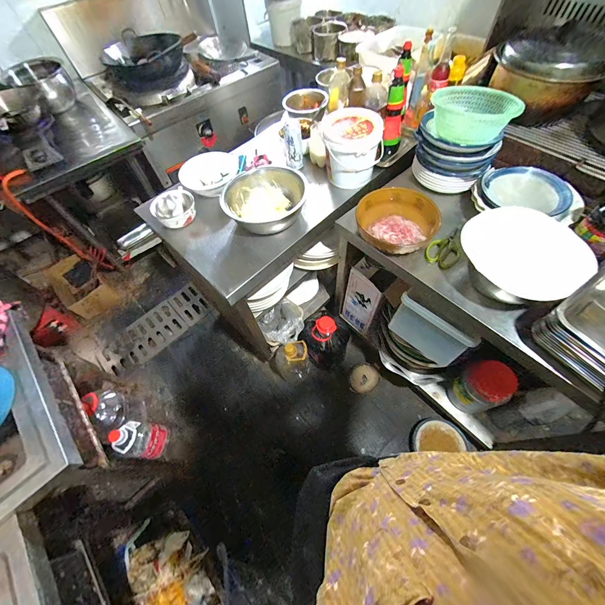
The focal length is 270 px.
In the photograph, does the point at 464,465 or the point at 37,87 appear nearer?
the point at 464,465

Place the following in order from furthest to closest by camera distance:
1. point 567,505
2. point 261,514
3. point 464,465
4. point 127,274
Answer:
point 127,274 > point 261,514 > point 464,465 > point 567,505

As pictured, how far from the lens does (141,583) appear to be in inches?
36.40

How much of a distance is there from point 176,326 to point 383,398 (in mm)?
1280

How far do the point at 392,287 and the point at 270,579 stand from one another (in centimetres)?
126.7

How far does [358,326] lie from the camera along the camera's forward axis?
142.5 centimetres

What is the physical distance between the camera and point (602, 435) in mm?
745

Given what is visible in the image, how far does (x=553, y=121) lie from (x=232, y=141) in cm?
172.6

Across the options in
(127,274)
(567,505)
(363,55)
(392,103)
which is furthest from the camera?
(127,274)

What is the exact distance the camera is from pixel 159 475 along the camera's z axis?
122.0cm

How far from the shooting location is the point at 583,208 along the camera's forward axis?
82.5cm

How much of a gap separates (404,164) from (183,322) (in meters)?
1.463

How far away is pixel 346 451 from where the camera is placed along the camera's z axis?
130.9 cm

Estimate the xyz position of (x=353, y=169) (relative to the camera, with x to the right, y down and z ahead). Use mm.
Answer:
(175, -453, 930)

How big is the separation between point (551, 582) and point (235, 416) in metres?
1.409

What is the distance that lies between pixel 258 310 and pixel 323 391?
23.39 inches

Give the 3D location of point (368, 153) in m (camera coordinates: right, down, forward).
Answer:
(0.221, -0.500, 0.914)

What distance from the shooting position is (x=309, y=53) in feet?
5.502

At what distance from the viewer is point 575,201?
33.36 inches

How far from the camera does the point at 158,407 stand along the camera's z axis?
55.51 inches

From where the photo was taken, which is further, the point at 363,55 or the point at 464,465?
the point at 363,55

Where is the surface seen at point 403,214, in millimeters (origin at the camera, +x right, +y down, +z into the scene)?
(341, -298, 922)

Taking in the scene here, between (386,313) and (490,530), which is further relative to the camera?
(386,313)
